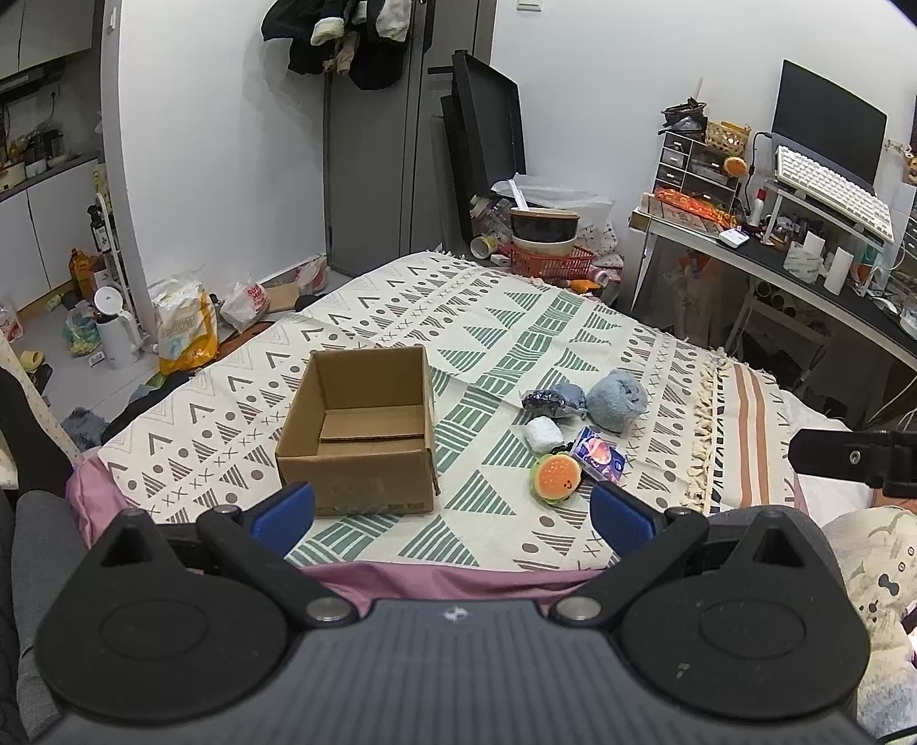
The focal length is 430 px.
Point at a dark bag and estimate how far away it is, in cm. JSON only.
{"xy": [549, 399], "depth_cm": 53.1}
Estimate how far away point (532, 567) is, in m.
0.394
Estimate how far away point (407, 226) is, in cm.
161.1
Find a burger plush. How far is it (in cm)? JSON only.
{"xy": [554, 478], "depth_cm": 45.9}
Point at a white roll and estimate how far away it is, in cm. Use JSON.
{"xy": [542, 432], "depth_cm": 51.8}
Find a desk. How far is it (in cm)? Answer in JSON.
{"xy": [764, 256], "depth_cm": 68.1}
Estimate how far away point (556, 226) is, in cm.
86.8
